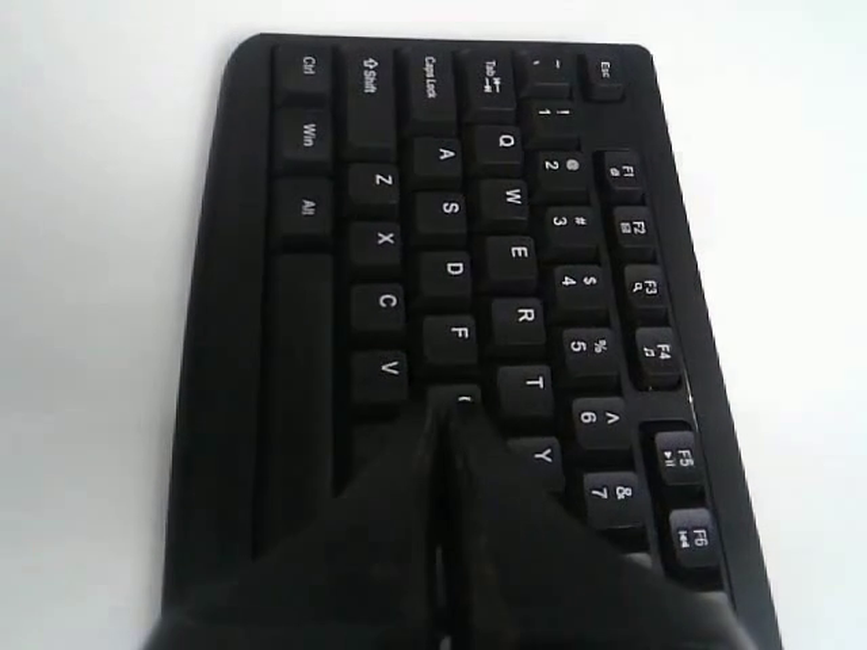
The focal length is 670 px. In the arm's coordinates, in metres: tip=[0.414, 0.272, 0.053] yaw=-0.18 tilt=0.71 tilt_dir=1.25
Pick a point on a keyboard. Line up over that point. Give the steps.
Keyboard: at (443, 222)
Spot straight below the gripper: (404, 501)
Offset right in the picture ≈ 0.009 m
Offset up in the picture ≈ 0.075 m
Picture right, in the arm's axes = (cos(yaw), sin(yaw)) = (cos(-0.18), sin(-0.18)) = (0.984, -0.179)
Picture up, in the arm's axes = (-sin(yaw), cos(yaw)) = (0.179, 0.984)
Move = offset right * picture right + offset up * picture up = 0.009 * (0.984, -0.179) + 0.075 * (0.179, 0.984) = (0.022, 0.072) m
New position = tip + move = (0.414, 0.272) + (0.022, 0.072) = (0.436, 0.344) m
Distance to move = sqrt(0.022^2 + 0.072^2) = 0.075 m
Already lined up (within 0.02 m)? 0.075 >= 0.02, so no
